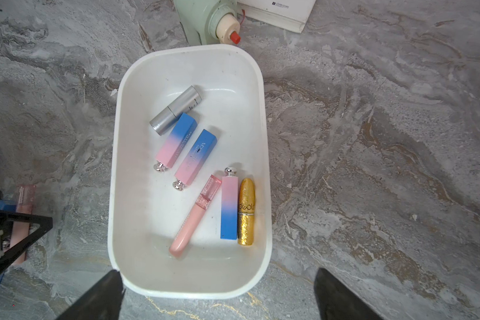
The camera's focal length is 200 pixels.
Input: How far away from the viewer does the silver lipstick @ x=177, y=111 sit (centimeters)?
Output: 26.8 centimeters from the camera.
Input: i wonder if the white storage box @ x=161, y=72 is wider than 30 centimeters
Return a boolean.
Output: False
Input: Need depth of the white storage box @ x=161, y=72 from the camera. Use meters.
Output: Maybe 0.256 meters.
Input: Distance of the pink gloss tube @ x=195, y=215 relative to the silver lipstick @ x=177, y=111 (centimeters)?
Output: That's roughly 13.1 centimeters.
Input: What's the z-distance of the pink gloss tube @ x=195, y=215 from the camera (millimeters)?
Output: 249 millimeters, roughly.
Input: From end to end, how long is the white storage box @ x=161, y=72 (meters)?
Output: I'd say 0.249 meters.
